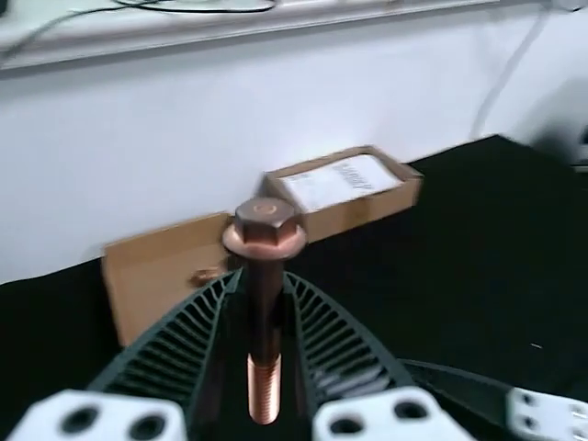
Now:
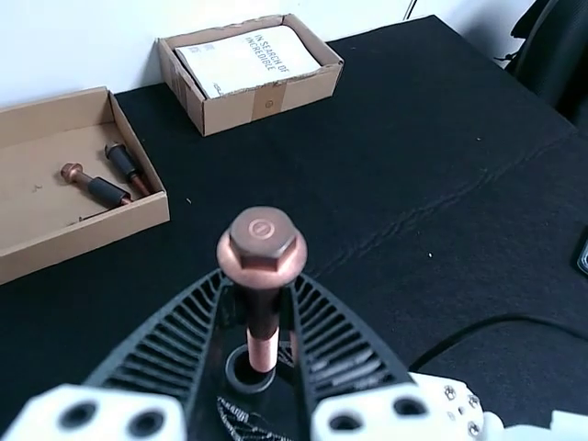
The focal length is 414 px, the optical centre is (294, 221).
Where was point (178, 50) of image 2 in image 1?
[281, 179]
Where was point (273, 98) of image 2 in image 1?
[361, 210]
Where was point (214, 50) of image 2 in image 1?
[309, 177]
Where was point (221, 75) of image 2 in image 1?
[316, 195]
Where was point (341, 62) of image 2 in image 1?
[420, 177]
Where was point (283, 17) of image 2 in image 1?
[366, 148]
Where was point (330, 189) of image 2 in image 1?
[421, 285]
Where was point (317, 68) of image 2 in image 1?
[398, 183]
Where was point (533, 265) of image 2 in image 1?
out of view
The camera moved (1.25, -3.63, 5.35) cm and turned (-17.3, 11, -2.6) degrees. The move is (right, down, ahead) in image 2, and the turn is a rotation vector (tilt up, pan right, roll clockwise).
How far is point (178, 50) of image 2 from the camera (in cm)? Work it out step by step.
Match in image 1: (281, 179)
Lens distortion: small
Without the rotation = (281, 179) rotated by (17.3, -11, 2.6) degrees = (200, 39)
Parallax in x = 200 − 178 = 22 px
Pixels from centre = 200 − 294 = -94 px
Depth = (focal length × move right − pixels from centre × move ahead) ÷ parallax = (414 × 1.25 − (-94) × 5.35) ÷ 22 = (517.5 − (-502.9)) ÷ 22 = 1020.4 ÷ 22 = 46.4 cm
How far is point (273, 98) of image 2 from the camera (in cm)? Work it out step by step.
Match in image 1: (361, 210)
Lens distortion: small
Without the rotation = (361, 210) rotated by (17.3, -11, 2.6) degrees = (285, 82)
Parallax in y = 82 − 98 = -16 px
Pixels from centre = 82 − 221 = -139 px
Depth = (focal length × move down − pixels from centre × move ahead) ÷ parallax = (414 × (-3.63) − (-139) × 5.35) ÷ (-16) = (-1502.82 − (-743.65)) ÷ (-16) = -759.17 ÷ (-16) = 47.4 cm
